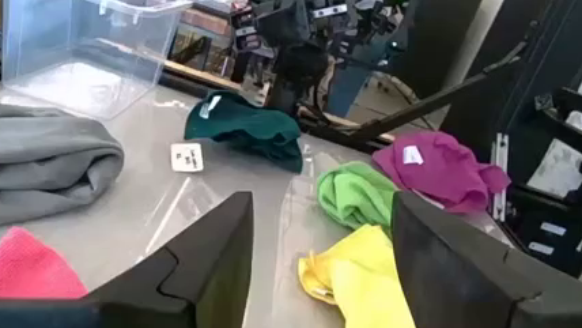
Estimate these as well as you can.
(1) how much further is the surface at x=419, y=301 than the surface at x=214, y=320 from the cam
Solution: Seen from the camera, the surface at x=419, y=301 lies further off than the surface at x=214, y=320 by about 2.3 cm.
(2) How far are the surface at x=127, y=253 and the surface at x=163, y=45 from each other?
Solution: The real-world distance between the surface at x=127, y=253 and the surface at x=163, y=45 is approximately 40.7 cm.
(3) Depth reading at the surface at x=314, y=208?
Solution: The camera's distance to the surface at x=314, y=208 comes out to 52.4 cm.
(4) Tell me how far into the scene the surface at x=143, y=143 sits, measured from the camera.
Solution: From where the picture was taken, the surface at x=143, y=143 is about 52.5 cm away.
